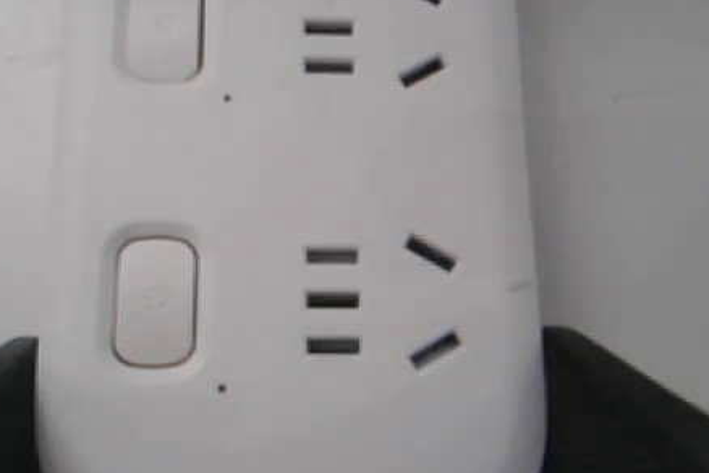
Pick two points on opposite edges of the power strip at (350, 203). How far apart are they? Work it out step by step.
Actual span ≈ 6.4 cm
Endpoints: (55, 203), (526, 203)
Span in pixels = 526 − 55 = 471 px
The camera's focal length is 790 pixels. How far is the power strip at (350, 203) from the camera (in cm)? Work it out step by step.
Depth = focal length × actual span ÷ span in pixels = 790 × 6.4 ÷ 471 = 10.7 cm
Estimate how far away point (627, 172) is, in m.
0.15
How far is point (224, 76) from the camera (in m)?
0.11
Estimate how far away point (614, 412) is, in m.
0.10
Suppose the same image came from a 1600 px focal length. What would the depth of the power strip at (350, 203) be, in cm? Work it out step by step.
Depth = focal length × actual span ÷ span in pixels = 1600 × 6.4 ÷ 471 = 21.7 cm
